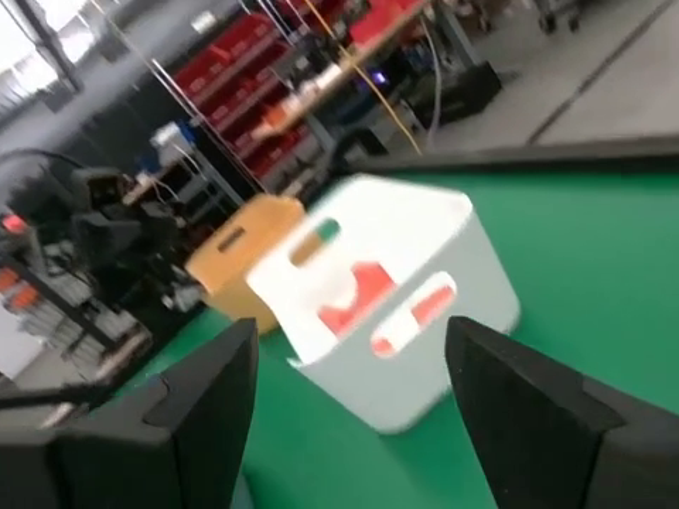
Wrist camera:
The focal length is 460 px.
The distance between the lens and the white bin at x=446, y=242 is 0.24 m.
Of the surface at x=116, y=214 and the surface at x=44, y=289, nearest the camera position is the surface at x=116, y=214.
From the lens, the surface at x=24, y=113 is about 3.67 m away.
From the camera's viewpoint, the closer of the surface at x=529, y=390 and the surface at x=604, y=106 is the surface at x=529, y=390.
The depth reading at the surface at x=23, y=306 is 2.20 m.
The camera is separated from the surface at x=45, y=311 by 2.24 m.
